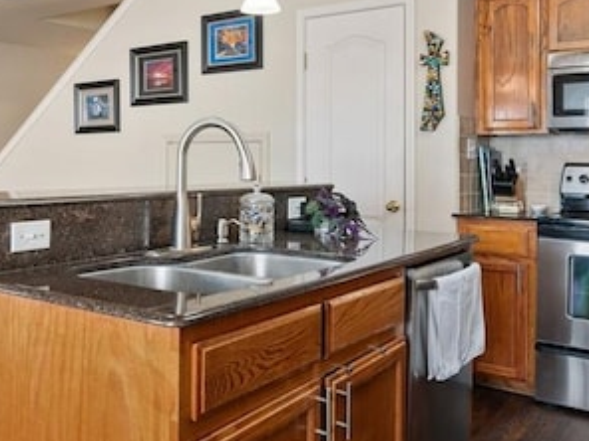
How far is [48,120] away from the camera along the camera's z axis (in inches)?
226

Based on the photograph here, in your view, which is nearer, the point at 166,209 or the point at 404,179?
the point at 166,209

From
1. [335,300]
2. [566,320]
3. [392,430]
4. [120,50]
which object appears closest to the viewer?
[335,300]

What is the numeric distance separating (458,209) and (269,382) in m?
2.75

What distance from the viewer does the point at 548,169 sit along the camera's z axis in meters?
4.30

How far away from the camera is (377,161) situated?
426cm

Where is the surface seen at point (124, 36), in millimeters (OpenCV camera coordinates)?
(-1301, -1407, 5315)

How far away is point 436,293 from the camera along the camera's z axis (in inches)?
89.0

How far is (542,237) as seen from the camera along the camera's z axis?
3.70 meters

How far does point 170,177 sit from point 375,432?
3.49 meters

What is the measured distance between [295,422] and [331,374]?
19cm

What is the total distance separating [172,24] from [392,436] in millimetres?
3770

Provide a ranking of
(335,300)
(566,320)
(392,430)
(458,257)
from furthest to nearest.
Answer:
1. (566,320)
2. (458,257)
3. (392,430)
4. (335,300)

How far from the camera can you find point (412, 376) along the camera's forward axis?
7.16 feet

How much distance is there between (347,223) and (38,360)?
1.40 m

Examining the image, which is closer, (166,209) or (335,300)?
(335,300)

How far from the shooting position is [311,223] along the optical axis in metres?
2.91

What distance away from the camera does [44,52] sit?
7.61 metres

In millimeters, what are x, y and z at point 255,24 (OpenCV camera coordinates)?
(-264, -1296, 4700)

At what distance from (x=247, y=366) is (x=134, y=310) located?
27 cm

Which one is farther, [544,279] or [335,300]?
[544,279]

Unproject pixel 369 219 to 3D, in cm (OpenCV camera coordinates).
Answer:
(42, -1, 419)

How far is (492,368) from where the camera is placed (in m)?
3.90
